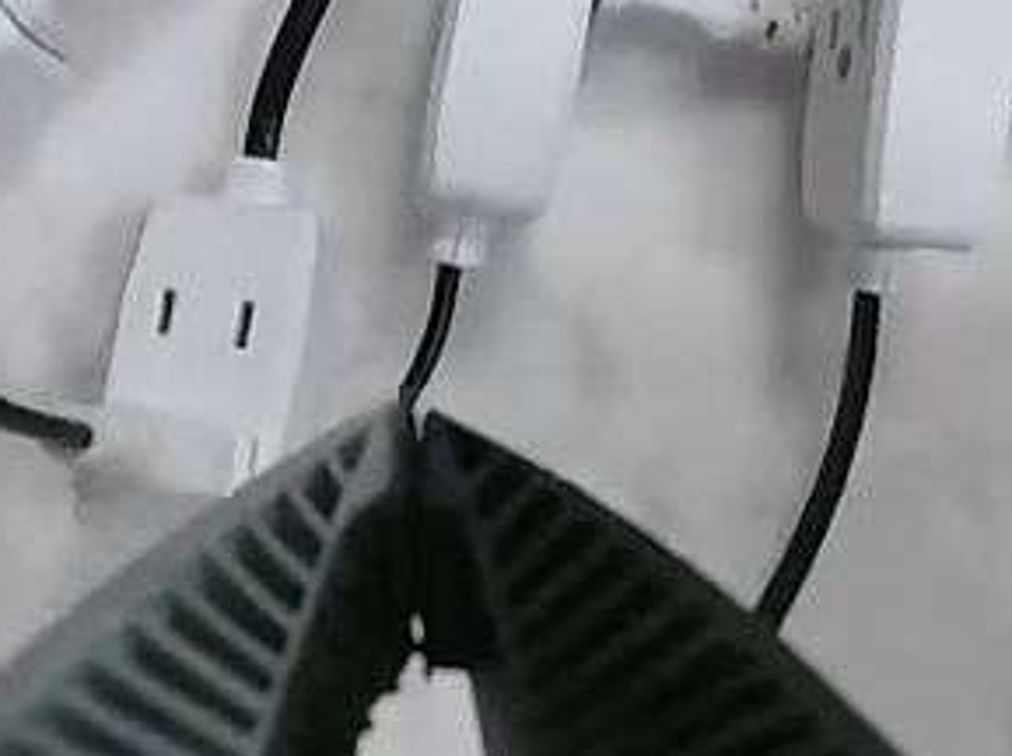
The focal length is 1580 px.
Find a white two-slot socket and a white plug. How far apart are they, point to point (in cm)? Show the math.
White two-slot socket: pixel (204, 337), depth ≈ 22.9 cm
White plug: pixel (513, 40), depth ≈ 22.5 cm
Offset in the image plane ≈ 6.2 cm
Depth offset = 22.9 - 22.5 = 0.4 cm
Distance = √(offset in the image plane² + depth offset²) = √(6.2² + 0.4²) = 6.2 cm
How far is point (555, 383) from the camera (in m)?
0.244
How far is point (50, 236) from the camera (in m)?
0.255
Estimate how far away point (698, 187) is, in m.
0.248
